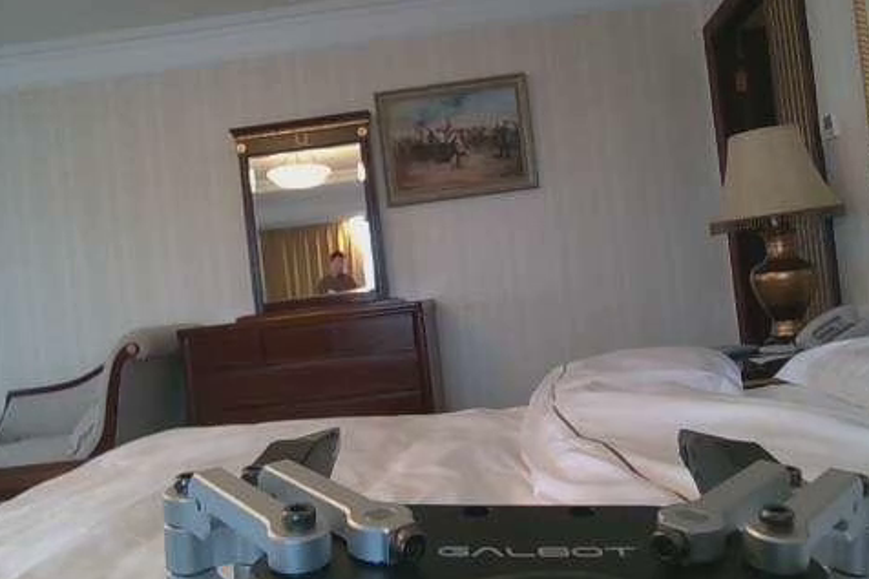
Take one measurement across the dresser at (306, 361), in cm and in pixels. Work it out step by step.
True size ≈ 113.6 cm
Edge pixels: (185, 369), (436, 354)
Size in pixels = √((436 − 185)² + (369 − 354)²) = 251 px
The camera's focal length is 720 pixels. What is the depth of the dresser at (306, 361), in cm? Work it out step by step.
Distance from the camera = focal length × true size ÷ size in pixels = 720 × 113.6 ÷ 251 = 325.9 cm
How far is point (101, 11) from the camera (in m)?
3.309
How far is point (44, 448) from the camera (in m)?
3.144
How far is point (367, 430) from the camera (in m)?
1.527
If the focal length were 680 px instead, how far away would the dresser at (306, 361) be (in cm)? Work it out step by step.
Distance from the camera = focal length × true size ÷ size in pixels = 680 × 113.6 ÷ 251 = 307.8 cm
